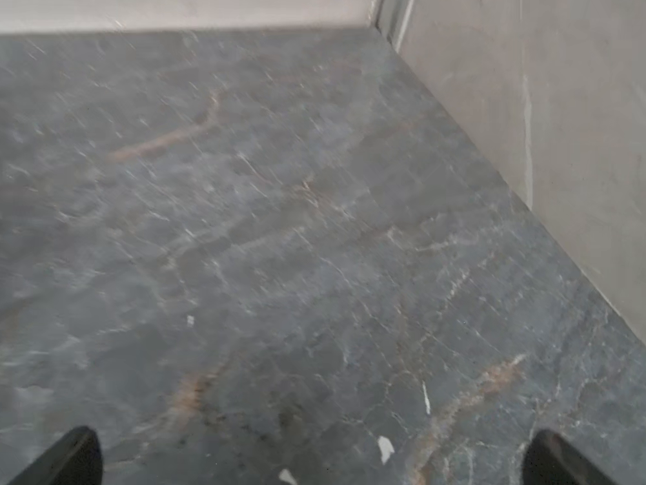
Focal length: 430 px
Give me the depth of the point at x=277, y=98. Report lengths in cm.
Maybe 36.9cm.
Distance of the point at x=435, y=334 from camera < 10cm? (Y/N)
N
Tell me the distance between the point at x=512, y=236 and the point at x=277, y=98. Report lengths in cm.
Just about 21.6cm.
